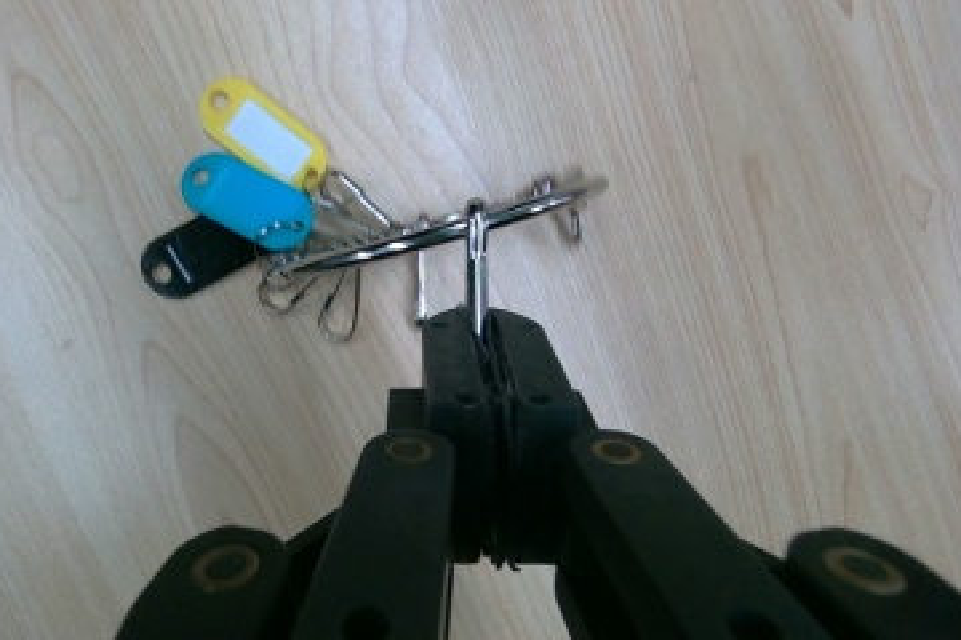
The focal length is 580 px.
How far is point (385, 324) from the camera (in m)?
0.202
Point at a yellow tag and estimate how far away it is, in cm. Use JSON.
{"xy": [265, 129], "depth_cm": 18.8}
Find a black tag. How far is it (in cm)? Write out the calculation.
Position in the image: (196, 257)
Edge pixels: (144, 280), (235, 234)
Size in the image = sqrt((235 - 144)^2 + (280 - 234)^2) = 102 px
Physical size: about 3.4 cm
Depth = focal length * physical size / size in the image = 580 * 3.4 / 102 = 19.3 cm
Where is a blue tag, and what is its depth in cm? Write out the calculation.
Position in the image: (236, 198)
Edge pixels: (184, 170), (308, 232)
Size in the image = sqrt((308 - 184)^2 + (232 - 170)^2) = 139 px
Physical size: about 4.3 cm
Depth = focal length * physical size / size in the image = 580 * 4.3 / 139 = 17.9 cm
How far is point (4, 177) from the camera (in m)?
0.188
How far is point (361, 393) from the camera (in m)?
0.203
